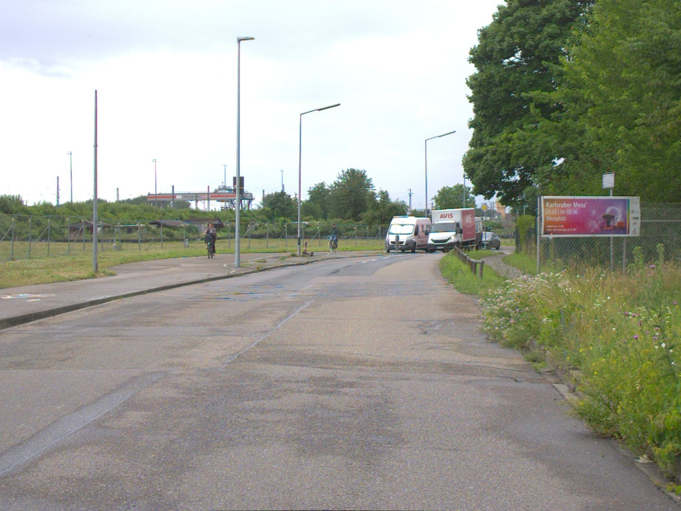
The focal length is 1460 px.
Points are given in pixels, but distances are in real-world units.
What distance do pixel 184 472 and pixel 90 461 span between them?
0.66 metres

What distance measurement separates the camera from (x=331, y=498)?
8078 mm

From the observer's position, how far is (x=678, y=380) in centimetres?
977

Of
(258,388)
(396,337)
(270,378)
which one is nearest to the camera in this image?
(258,388)

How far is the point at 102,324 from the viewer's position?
2180 centimetres

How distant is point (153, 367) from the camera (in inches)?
589

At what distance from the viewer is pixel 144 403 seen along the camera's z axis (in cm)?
1208

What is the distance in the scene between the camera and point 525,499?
26.9ft

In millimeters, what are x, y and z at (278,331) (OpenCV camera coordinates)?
(-857, 1043, 20091)

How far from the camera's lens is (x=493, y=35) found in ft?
230

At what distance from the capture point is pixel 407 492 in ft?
27.1

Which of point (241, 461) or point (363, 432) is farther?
point (363, 432)

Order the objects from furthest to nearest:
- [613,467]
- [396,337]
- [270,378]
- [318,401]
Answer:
[396,337]
[270,378]
[318,401]
[613,467]

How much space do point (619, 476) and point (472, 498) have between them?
1.46 metres

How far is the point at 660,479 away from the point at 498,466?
1.02m

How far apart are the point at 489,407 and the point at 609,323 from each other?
337 centimetres

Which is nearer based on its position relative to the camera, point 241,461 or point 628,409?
point 241,461

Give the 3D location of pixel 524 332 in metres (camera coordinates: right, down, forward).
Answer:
(2.37, 0.98, 18.82)

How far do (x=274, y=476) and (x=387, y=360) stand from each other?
7.39 m

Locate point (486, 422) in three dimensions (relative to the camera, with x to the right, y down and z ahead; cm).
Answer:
(115, 130, 1150)

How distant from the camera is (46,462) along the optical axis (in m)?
8.93

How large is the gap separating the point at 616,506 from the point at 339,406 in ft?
13.8

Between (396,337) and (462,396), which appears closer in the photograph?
(462,396)
